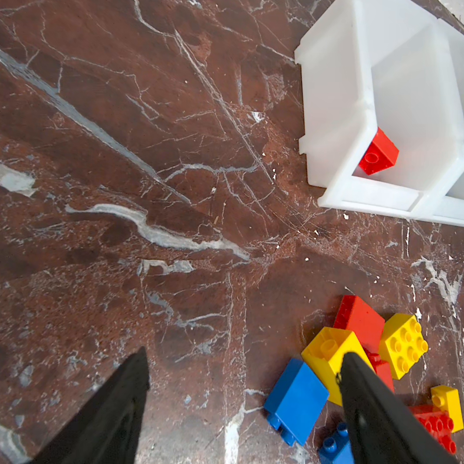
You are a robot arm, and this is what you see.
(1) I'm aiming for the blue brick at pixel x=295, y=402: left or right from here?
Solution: Easy: right.
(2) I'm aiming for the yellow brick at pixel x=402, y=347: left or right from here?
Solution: Easy: right.
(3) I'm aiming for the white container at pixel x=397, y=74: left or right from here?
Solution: Easy: right.
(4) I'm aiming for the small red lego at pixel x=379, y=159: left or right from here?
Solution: Easy: right.
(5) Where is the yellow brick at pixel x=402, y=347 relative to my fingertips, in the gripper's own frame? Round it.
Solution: Using the gripper's own axes, the move from the fingertips to the yellow brick at pixel x=402, y=347 is 14 cm to the right, 13 cm down and 11 cm forward.
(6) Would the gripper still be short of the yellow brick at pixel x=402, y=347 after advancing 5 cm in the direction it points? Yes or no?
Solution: yes
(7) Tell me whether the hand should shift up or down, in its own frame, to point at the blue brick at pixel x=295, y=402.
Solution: In the end effector's frame, pointing straight at the blue brick at pixel x=295, y=402 requires the gripper to move down.
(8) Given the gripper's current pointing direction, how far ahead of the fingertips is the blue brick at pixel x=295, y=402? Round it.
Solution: Roughly 6 cm.
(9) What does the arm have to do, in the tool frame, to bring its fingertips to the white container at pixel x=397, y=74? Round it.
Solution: Go 17 cm to the right, 6 cm up and 27 cm forward.
